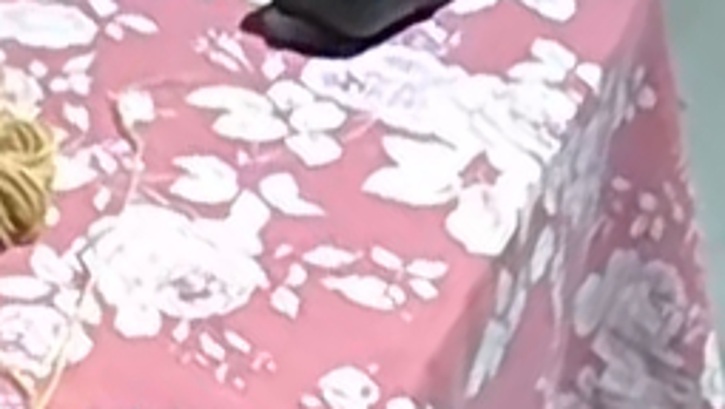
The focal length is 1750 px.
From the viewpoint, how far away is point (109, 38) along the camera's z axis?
2.273 ft

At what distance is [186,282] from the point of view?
556 millimetres

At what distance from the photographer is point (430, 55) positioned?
69.3cm

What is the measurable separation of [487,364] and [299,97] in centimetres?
12.9

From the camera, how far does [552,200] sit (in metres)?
0.65

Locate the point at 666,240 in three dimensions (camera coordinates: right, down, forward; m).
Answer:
(0.140, 0.016, 0.807)

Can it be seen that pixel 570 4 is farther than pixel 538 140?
Yes

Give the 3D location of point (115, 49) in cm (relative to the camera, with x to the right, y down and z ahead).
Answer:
(-9.7, -6.1, 68.2)

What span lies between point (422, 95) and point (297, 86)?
4.8cm

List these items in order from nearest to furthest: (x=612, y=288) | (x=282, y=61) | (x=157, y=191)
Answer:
(x=157, y=191) < (x=282, y=61) < (x=612, y=288)

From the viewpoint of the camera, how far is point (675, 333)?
32.69 inches

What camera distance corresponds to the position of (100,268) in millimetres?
564

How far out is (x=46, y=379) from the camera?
0.52 m

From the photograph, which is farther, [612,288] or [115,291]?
[612,288]

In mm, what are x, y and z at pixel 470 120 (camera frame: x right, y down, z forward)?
(40, -31, 654)

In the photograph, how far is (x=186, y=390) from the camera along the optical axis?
514 millimetres

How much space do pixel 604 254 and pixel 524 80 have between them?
0.512 feet

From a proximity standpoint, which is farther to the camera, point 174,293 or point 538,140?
point 538,140

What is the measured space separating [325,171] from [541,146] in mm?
85

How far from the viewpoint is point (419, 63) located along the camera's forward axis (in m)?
0.69

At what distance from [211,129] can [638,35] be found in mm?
209

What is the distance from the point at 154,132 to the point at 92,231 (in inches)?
2.65

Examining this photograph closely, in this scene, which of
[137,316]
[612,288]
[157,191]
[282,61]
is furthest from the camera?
[612,288]
